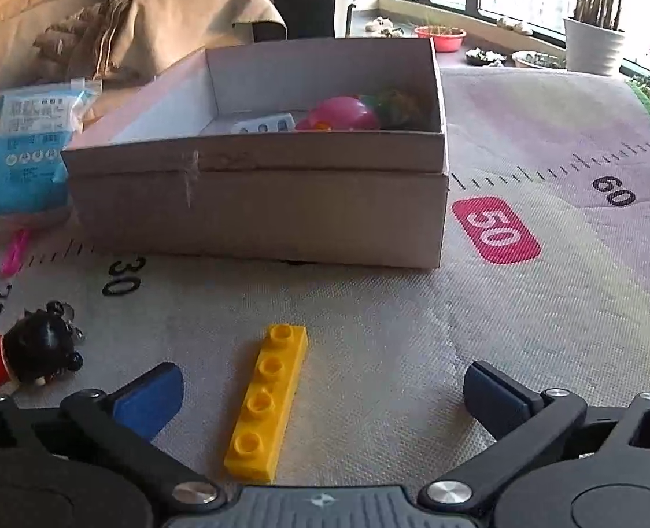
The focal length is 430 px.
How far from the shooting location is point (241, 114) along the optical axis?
35.7 cm

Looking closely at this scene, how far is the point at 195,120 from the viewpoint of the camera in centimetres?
32.9

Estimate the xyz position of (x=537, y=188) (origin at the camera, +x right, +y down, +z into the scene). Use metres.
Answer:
(0.131, -0.047, 0.241)

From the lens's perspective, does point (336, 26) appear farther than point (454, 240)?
Yes

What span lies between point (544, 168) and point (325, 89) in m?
0.182

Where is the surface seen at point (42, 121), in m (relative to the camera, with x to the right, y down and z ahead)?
(-0.198, -0.100, 0.244)

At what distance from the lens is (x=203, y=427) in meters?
0.146

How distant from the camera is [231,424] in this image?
14.6 cm

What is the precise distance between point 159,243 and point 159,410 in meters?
0.129

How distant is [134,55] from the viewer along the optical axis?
2.561 ft

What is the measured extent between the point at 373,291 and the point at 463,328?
1.71 inches

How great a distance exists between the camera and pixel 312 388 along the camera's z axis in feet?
0.512

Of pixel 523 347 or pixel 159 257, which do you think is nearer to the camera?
pixel 523 347

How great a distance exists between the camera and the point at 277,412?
0.139 m

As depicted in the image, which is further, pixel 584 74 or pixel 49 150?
pixel 584 74

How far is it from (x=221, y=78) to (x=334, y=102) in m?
0.127

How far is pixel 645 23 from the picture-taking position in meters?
1.340
